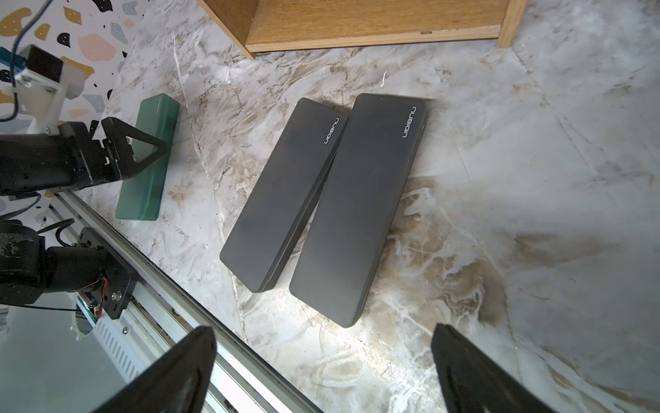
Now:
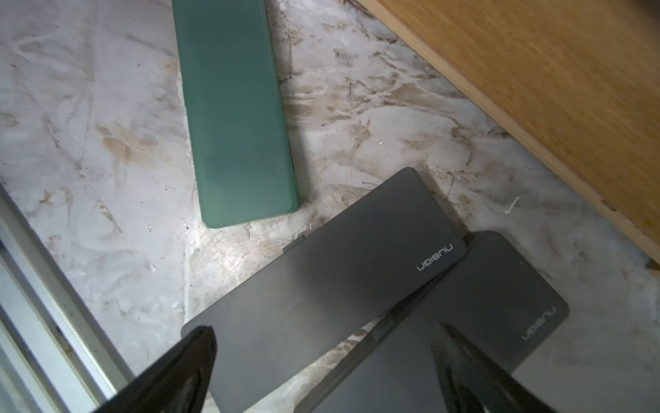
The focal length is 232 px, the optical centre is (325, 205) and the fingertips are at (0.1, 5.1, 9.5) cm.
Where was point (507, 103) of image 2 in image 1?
[340, 32]
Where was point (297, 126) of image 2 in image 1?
[252, 128]
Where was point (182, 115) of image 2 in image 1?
[200, 161]
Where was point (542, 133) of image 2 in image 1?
[366, 30]
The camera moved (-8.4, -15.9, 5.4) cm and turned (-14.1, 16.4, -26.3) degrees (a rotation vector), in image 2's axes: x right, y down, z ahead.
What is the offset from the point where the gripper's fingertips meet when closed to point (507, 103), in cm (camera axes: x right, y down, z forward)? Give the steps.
Same point in image 1: (340, 32)
Lens distortion: small, but non-square pixels can throw off triangulation
Depth by eye ~ 16.2 cm
Right of the camera ~ 12.8 cm
Down from the camera ~ -6.6 cm
Offset = (right, down, depth) - fingertips = (12.8, -6.6, 16.2) - (0.1, 5.1, 9.5) = (12.7, -11.7, 6.7) cm
Between the fingers? no
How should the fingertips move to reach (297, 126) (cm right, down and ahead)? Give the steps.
Same point in image 1: (252, 128)
Lens distortion: small
Without the rotation = (252, 128) rotated by (14.1, -16.4, 26.3) degrees = (226, -8)
Parallax in y = -8 - 126 = -134 px
Pixels from centre = -8 - 205 = -213 px
Depth = (focal length * move down - pixels from centre * move ahead) / parallax = (232 * (-15.9) - (-213) * 5.4) / (-134) = (-3688.8 - (-1150.2)) / (-134) = -2538.6 / (-134) = 18.9 cm
Right of the camera ~ -2.3 cm
Down from the camera ~ -6.1 cm
Offset = (right, down, depth) - fingertips = (-2.3, -6.1, 18.9) - (0.1, 5.1, 9.5) = (-2.4, -11.2, 9.4) cm
Between the fingers? no
